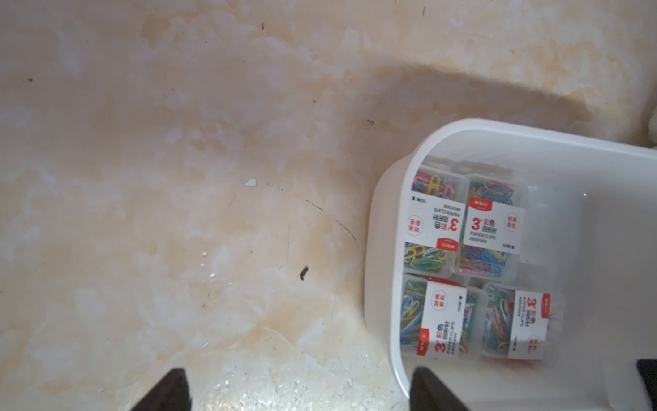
How far away from the viewer does the surface at 457,171 sit? Roughly is fine. -> 246 millimeters
Report the depth value at the surface at 568,243. Roughly is fine. -> 290 millimeters
Okay, the surface at 366,347 versus the surface at 620,67: which one's closer to the camera? -> the surface at 366,347
How far apart are the surface at 457,171 and the surface at 50,34 in real space, point to point? Roughly is fine. -> 287 millimeters
Estimate depth: the surface at 425,294. Roughly is fine. -> 213 millimeters
Range to the surface at 240,198? Roughly is fine. -> 202 millimeters
